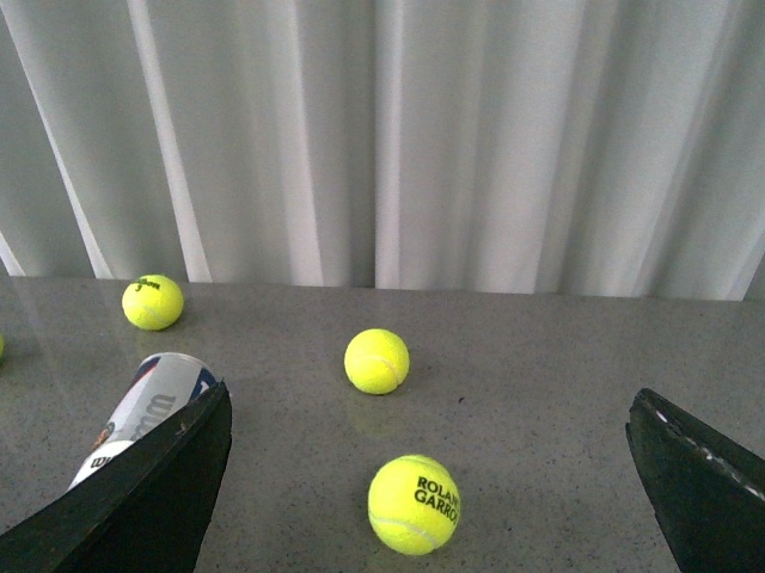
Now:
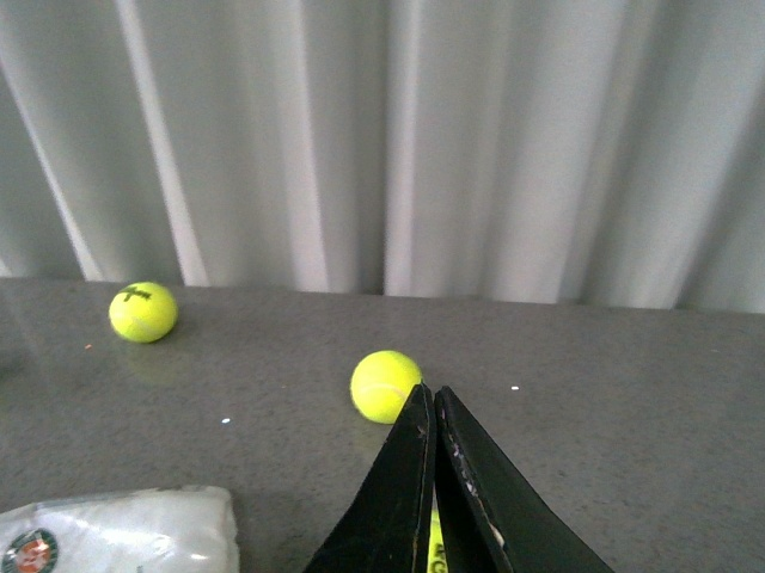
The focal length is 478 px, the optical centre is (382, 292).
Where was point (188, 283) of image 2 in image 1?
[192, 279]
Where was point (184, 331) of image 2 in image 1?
[190, 320]
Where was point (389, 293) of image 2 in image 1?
[379, 286]
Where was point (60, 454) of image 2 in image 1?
[81, 424]
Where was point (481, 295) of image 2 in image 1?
[464, 287]
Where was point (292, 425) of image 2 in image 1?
[291, 398]
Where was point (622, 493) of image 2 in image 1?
[587, 449]
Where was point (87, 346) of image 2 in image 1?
[100, 334]
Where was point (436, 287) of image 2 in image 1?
[423, 280]
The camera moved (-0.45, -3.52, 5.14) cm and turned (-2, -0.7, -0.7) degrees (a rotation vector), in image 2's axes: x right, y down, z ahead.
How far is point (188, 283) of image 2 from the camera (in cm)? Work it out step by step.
Same point in image 1: (192, 279)
Lens distortion: small
With the camera's turn undone = (192, 279) rotated by (2, 0.7, 0.7) degrees = (199, 260)
Parallax in y = 260 − 283 = -23 px
Pixels from centre = 260 − 292 = -32 px
Depth = (focal length × move down − pixels from centre × move ahead) ÷ parallax = (478 × (-3.52) − (-32) × 5.14) ÷ (-23) = (-1682.56 − (-164.48)) ÷ (-23) = -1518.08 ÷ (-23) = 66.0 cm
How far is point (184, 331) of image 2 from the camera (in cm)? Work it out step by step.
Same point in image 1: (190, 320)
Lens distortion: small
With the camera's turn undone = (190, 320) rotated by (2, 0.7, 0.7) degrees = (197, 301)
Parallax in y = 301 − 331 = -30 px
Pixels from centre = 301 − 292 = 9 px
Depth = (focal length × move down − pixels from centre × move ahead) ÷ parallax = (478 × (-3.52) − 9 × 5.14) ÷ (-30) = (-1682.56 − 46.26) ÷ (-30) = -1728.82 ÷ (-30) = 57.6 cm
